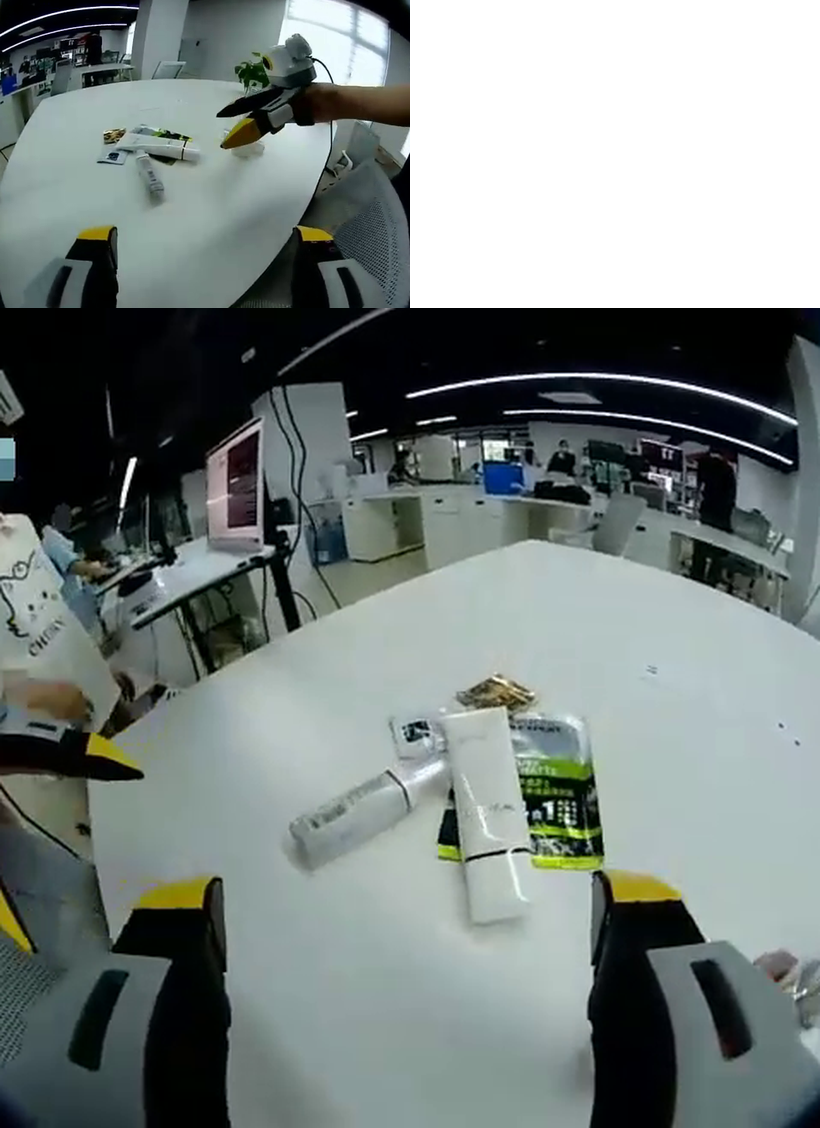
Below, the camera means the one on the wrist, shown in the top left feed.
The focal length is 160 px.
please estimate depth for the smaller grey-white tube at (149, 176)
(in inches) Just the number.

9.7

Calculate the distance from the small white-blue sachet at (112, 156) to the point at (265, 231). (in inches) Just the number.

12.8

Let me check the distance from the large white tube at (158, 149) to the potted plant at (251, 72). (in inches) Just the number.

36.5

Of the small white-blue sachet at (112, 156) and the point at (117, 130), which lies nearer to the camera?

small white-blue sachet at (112, 156)

